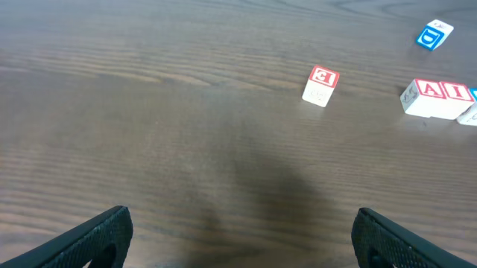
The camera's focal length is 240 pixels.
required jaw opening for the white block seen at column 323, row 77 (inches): 1
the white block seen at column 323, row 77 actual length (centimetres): 4
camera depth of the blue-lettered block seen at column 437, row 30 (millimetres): 355
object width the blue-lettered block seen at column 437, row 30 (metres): 0.03
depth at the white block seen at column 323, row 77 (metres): 0.27
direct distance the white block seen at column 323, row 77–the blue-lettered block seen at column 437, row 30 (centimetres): 24
